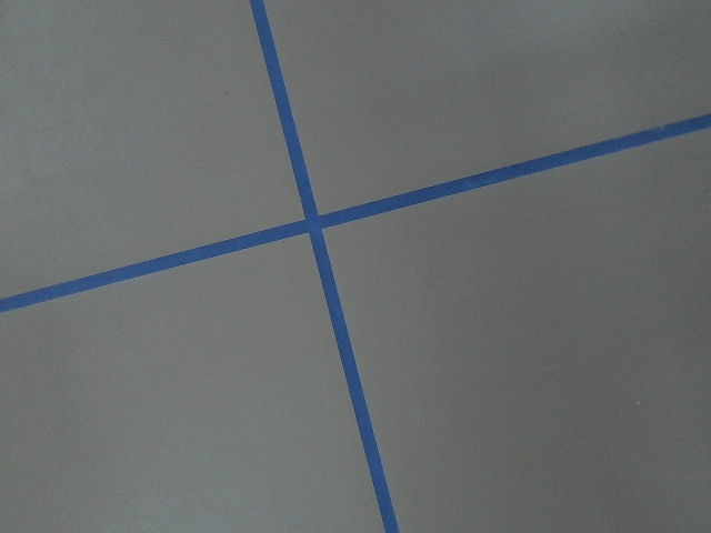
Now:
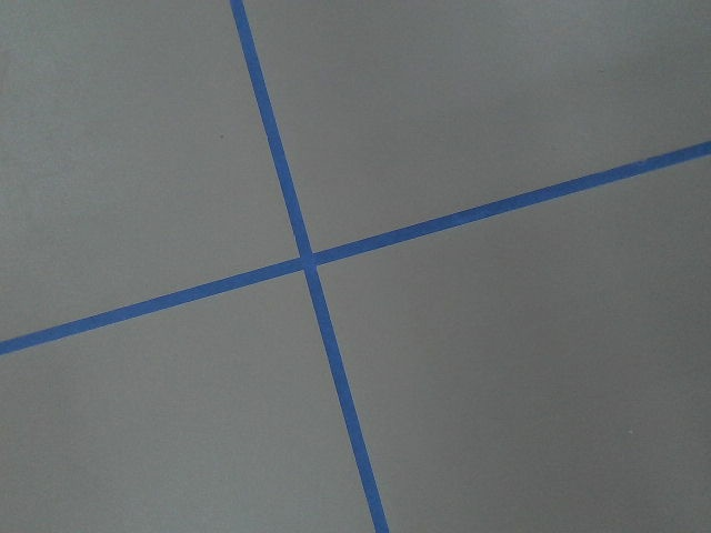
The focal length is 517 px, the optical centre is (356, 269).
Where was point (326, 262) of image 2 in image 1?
[331, 225]
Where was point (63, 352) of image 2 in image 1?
[60, 312]
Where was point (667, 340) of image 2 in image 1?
[677, 312]
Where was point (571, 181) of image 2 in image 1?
[585, 148]
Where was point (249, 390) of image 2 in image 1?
[250, 354]
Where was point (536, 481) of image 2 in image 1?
[540, 452]
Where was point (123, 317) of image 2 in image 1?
[122, 277]
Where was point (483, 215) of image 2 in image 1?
[494, 181]
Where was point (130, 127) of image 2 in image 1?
[132, 81]
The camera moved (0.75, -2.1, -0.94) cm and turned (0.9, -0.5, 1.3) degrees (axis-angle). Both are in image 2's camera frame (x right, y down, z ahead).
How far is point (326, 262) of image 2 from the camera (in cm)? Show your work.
Same point in image 1: (331, 225)
Lens distortion: small
Corrected for the turn = (331, 225) rotated by (-0.9, 0.5, -1.3) degrees = (335, 234)
Disparity in y = 234 - 262 = -28 px
Pixels from centre = 234 - 269 = -35 px
Depth = (focal length * move down - pixels from centre * move ahead) / disparity = (517 * (-2.1) - (-35) * (-0.94)) / (-28) = (-1085.7 - 32.9) / (-28) = -1118.6 / (-28) = 39.9 cm
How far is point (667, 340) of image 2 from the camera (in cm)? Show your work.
Same point in image 1: (677, 312)
Lens distortion: small
Corrected for the turn = (677, 312) rotated by (-0.9, 0.5, -1.3) degrees = (685, 313)
Disparity in y = 313 - 340 = -27 px
Pixels from centre = 313 - 269 = 44 px
Depth = (focal length * move down - pixels from centre * move ahead) / disparity = (517 * (-2.1) - 44 * (-0.94)) / (-27) = (-1085.7 - (-41.36)) / (-27) = -1044.34 / (-27) = 38.7 cm
